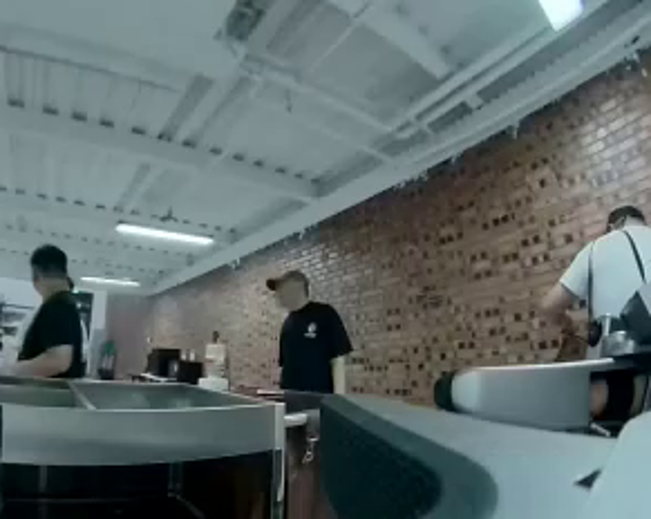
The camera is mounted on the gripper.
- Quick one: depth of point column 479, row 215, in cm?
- about 269.3 cm
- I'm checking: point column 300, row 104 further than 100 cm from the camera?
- yes
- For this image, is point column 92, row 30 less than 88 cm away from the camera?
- no
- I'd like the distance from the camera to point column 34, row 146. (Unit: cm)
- about 218.2 cm
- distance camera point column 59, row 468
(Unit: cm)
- about 59.7 cm
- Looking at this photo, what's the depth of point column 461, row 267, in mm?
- about 2753 mm
